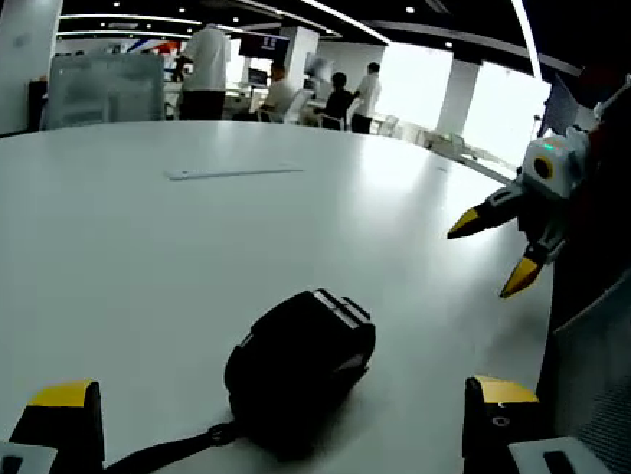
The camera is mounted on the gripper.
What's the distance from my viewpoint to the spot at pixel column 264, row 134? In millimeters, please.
Approximately 816 mm.
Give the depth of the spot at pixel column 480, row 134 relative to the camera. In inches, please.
204.1 in.
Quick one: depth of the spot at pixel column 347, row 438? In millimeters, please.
That's 162 mm.
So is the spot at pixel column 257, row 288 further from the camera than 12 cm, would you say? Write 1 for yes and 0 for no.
1
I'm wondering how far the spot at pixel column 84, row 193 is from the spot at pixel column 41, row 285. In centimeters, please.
Roughly 19.3 cm.
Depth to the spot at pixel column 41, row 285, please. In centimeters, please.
18.4 cm.
